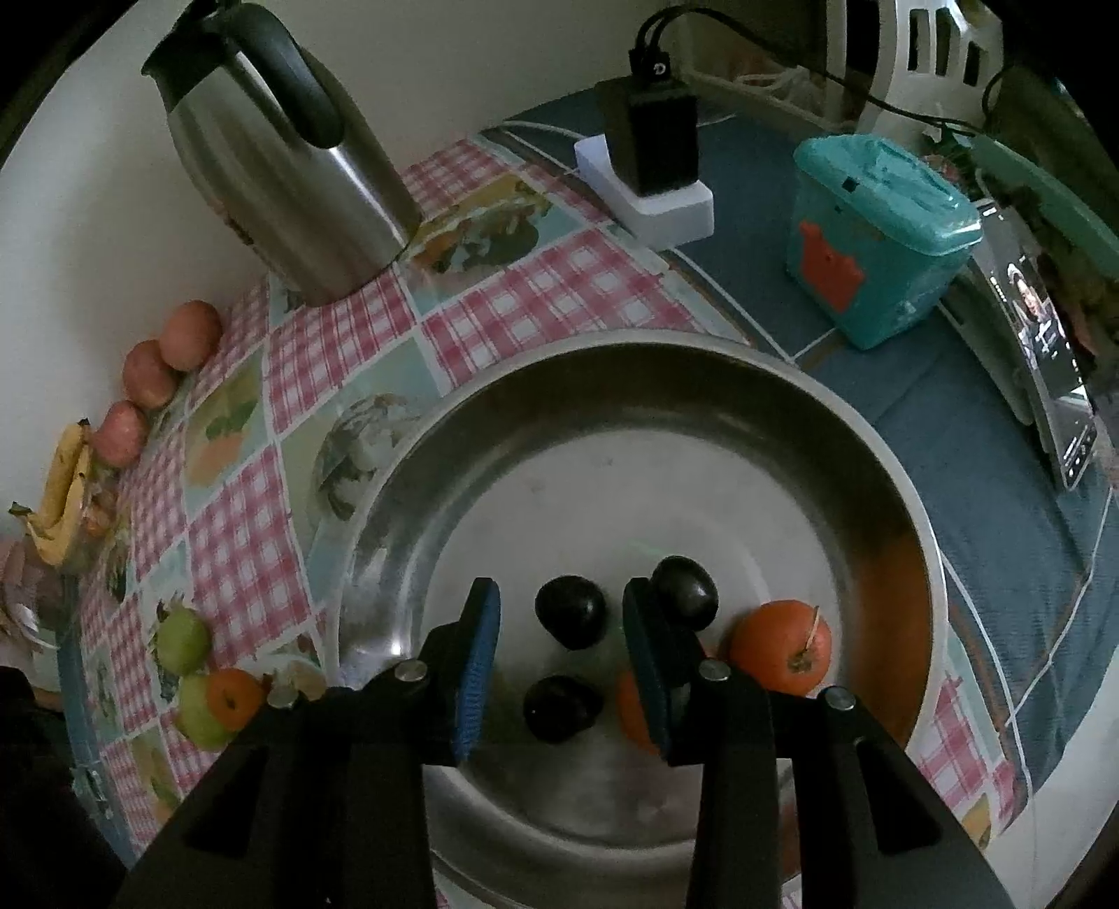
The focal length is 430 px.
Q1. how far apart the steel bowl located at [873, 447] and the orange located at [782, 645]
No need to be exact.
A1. Approx. 8 cm

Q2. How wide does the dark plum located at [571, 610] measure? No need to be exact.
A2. Approx. 3 cm

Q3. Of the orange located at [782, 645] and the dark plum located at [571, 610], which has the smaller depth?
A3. The orange

